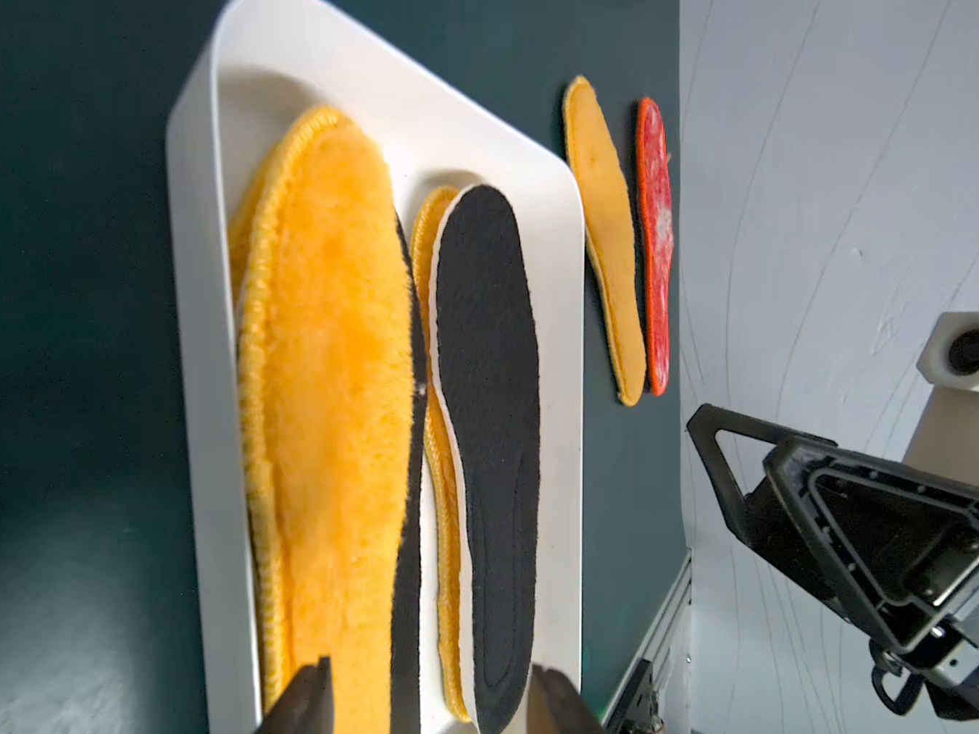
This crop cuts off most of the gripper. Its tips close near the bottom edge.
**Is the orange insole seen at x=334, y=421 further left than the gripper is? Answer in JSON.**
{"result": true}

**What forward advance puts the fingertips level with the orange insole seen at x=334, y=421? Report lengths in centimetres. Answer in JSON.**
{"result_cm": 5.4}

**how far up or down should you move the gripper, in its own frame, to line up on the orange insole seen at x=334, y=421? Report lengths in centimetres. Answer in JSON. Use signs: + is down.**
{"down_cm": -3.0}

